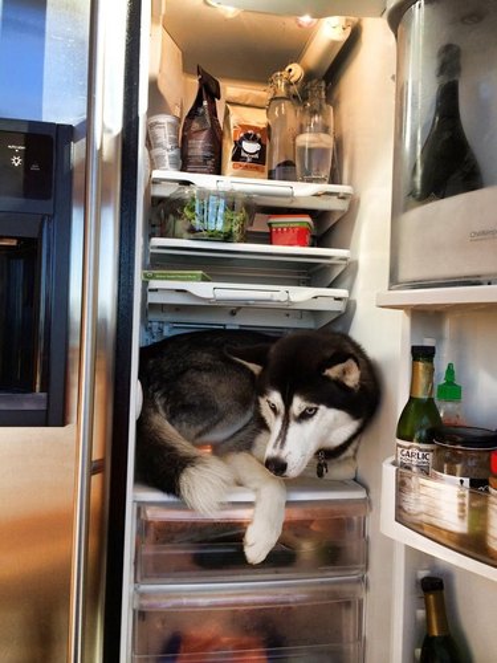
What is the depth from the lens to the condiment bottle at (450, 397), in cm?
73.8
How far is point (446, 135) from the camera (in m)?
0.704
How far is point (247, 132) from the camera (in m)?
1.195
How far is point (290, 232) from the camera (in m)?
1.178
